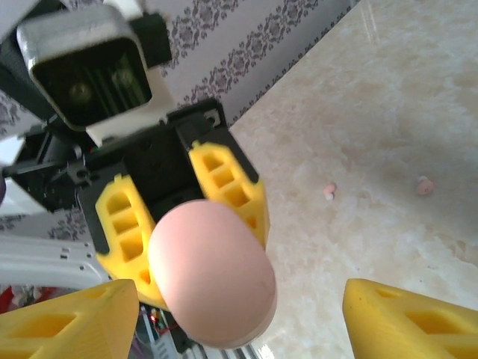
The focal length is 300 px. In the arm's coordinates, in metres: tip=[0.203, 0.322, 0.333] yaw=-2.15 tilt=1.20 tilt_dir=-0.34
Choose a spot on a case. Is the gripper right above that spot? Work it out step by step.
Case: at (213, 273)
Going straight down, the gripper lands at: (252, 299)
Gap right in the picture ≈ -0.010 m
Gap up in the picture ≈ 0.009 m
Picture right, in the arm's axes = (cos(yaw), sin(yaw)) = (cos(-2.15), sin(-2.15)) = (-0.547, -0.837)
Picture up, in the arm's axes = (-sin(yaw), cos(yaw)) = (0.837, -0.547)
Move = gap right · picture right + gap up · picture up = -0.010 · (-0.547, -0.837) + 0.009 · (0.837, -0.547) = (0.013, 0.003) m
Target = tip + move = (0.203, 0.322) + (0.013, 0.003) = (0.216, 0.325) m
Length of the move = √(0.013² + 0.003²) = 0.013 m
Lined up (within 0.02 m)? 0.013 < 0.02, so yes
